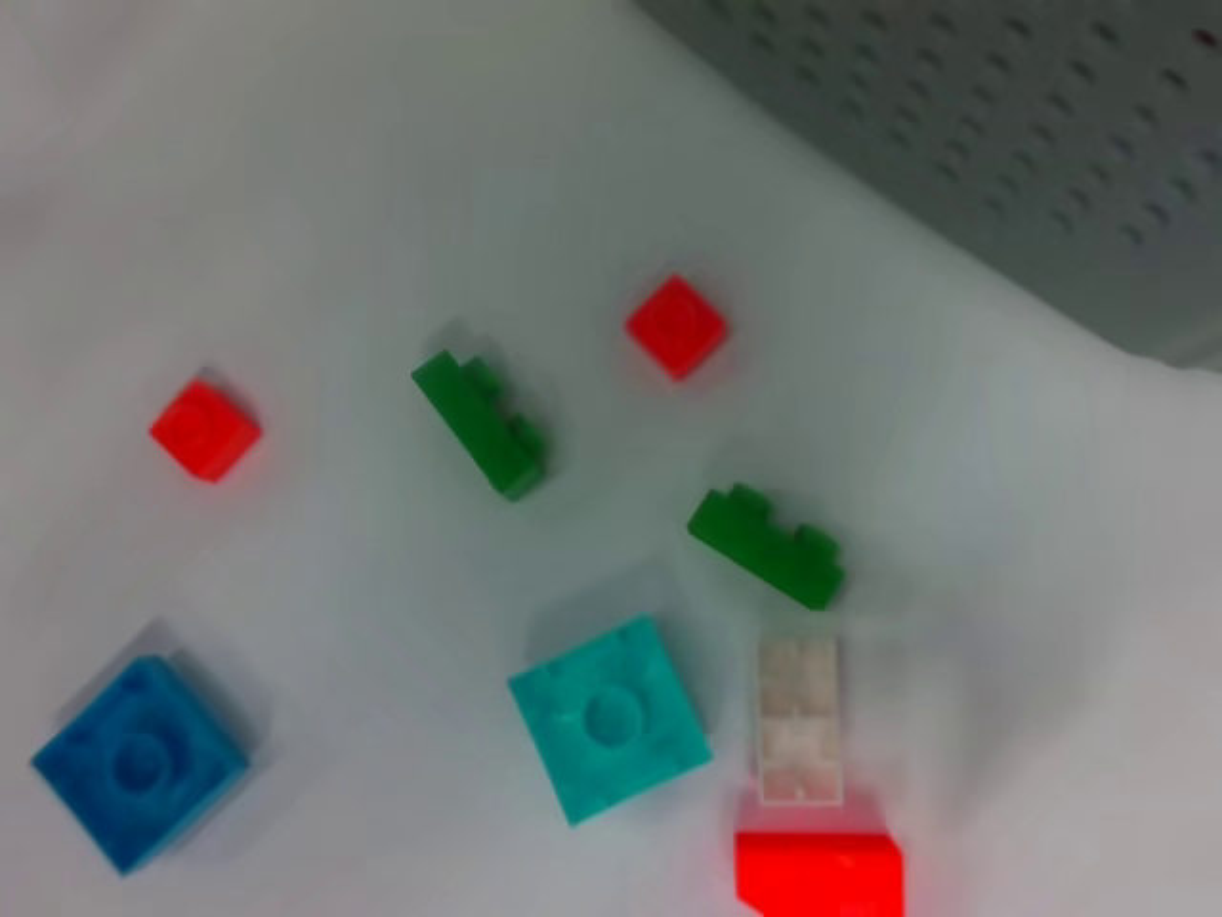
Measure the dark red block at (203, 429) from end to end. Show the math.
Real size ≈ 1.8 cm
Edges: (174, 400), (234, 461)
Apparent size = √((234 − 174)² + (461 − 400)²) = 86 px
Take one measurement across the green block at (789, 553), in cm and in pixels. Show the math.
Real size ≈ 3.2 cm
Edges: (703, 499), (838, 585)
Apparent size = √((838 − 703)² + (585 − 499)²) = 160 px
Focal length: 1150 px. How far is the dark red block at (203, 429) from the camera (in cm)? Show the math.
Depth = focal length × real size ÷ apparent size = 1150 × 1.8 ÷ 86 = 24.1 cm
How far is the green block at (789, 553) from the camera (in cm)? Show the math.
Depth = focal length × real size ÷ apparent size = 1150 × 3.2 ÷ 160 = 23.0 cm
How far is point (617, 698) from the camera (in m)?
0.232
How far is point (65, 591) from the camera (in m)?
0.254
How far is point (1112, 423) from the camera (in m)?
0.239
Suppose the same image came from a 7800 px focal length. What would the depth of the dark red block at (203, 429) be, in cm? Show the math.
Depth = focal length × real size ÷ apparent size = 7800 × 1.8 ÷ 86 = 163.3 cm
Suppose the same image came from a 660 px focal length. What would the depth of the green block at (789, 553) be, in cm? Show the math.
Depth = focal length × real size ÷ apparent size = 660 × 3.2 ÷ 160 = 13.2 cm
